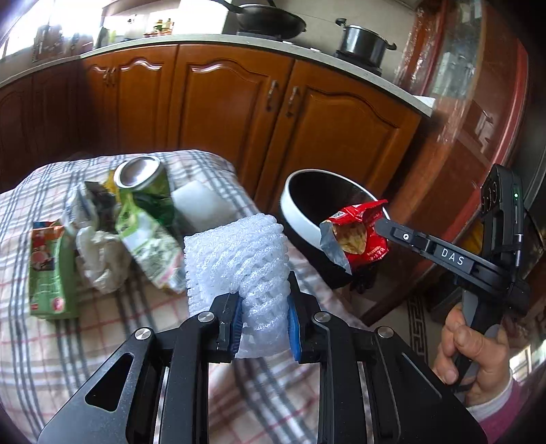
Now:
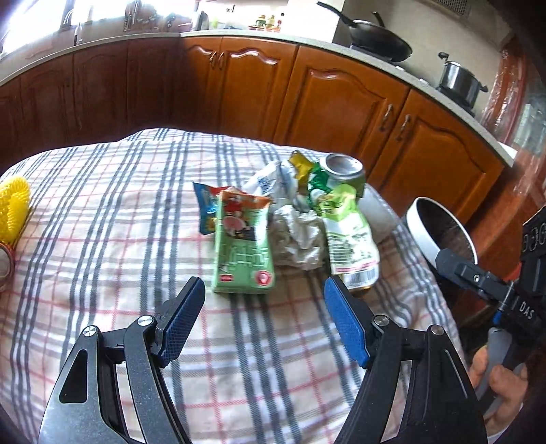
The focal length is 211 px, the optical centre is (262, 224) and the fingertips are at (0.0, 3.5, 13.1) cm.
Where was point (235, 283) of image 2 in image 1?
[40, 311]
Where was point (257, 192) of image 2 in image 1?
[65, 221]
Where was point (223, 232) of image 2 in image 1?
[31, 267]
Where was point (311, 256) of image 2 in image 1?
[100, 277]
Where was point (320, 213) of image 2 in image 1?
[120, 228]
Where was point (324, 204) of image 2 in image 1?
[121, 218]
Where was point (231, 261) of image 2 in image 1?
[37, 292]
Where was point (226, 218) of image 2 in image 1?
[33, 253]
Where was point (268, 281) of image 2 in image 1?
[61, 307]
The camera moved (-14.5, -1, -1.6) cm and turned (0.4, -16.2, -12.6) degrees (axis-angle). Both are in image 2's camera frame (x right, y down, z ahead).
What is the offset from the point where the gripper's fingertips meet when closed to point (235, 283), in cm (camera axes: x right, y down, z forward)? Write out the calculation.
In image 1: (40, 311)
Lens distortion: too large to triangulate
Estimated depth ≈ 15.1 cm
Right of the camera ≈ -2.0 cm
Down from the camera ≈ 4.4 cm
Offset = (right, down, depth) - fingertips = (-2.0, 4.4, 15.1) - (0.0, 3.5, 13.1) = (-2.0, 0.9, 2.0) cm
Between the fingers? no
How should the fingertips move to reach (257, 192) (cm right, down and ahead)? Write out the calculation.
In image 1: (65, 221)
Lens distortion: too large to triangulate
Estimated depth ≈ 21.6 cm
Right of the camera = (x - centre x) × depth / focal length = (257 - 262) × 21.6 / 211 = -0.5 cm
Down from the camera = (y - centre y) × depth / focal length = (192 - 224) × 21.6 / 211 = -3.3 cm
Offset = (right, down, depth) - fingertips = (-0.5, -3.3, 21.6) - (0.0, 3.5, 13.1) = (-0.5, -6.8, 8.5) cm
Between the fingers? no
